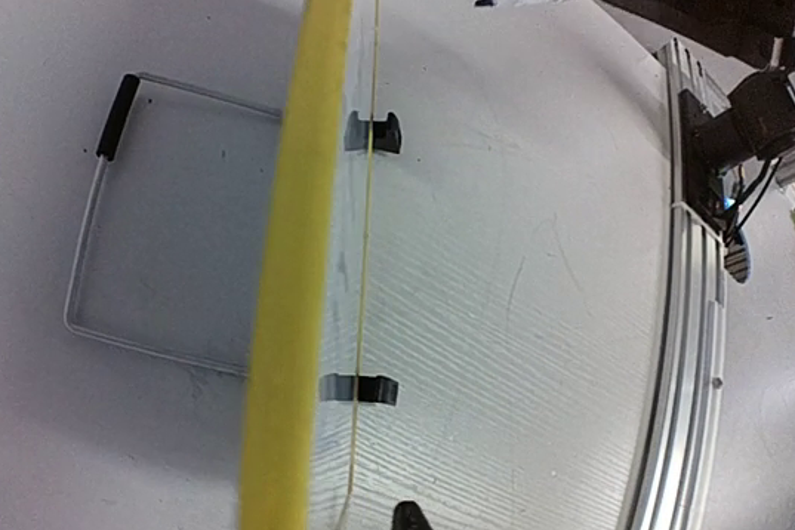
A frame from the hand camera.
If a hook dragged the black grip at <119, 117> horizontally until it lined up with the picture's centre, would it move right or left?
right

Which direction of camera yaw, left or right, would bring the black grip at <119, 117> closer to the middle of the image?
left

